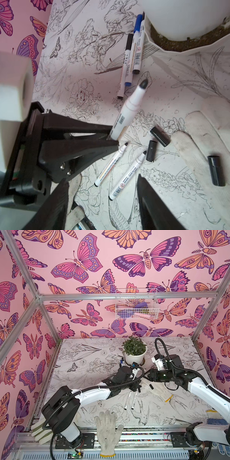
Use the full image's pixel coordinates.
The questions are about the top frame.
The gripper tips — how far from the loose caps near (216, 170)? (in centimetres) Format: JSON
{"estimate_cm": 17.0}
